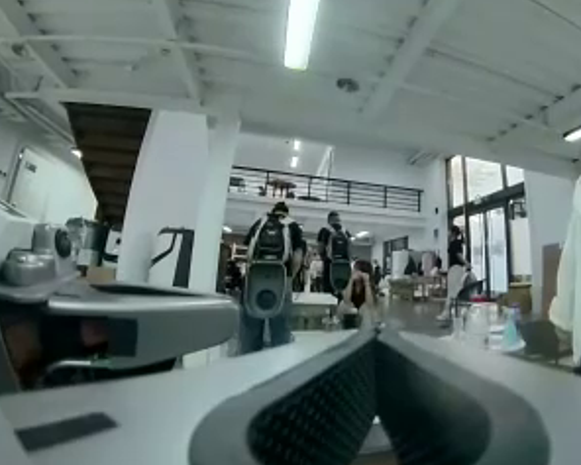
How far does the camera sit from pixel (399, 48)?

2.01 metres.

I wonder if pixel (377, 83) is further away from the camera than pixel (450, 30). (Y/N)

Y.

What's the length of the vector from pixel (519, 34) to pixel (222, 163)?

2.95 metres.

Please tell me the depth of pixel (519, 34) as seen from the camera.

1.47 metres.

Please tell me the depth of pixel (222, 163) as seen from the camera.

3.06 metres.

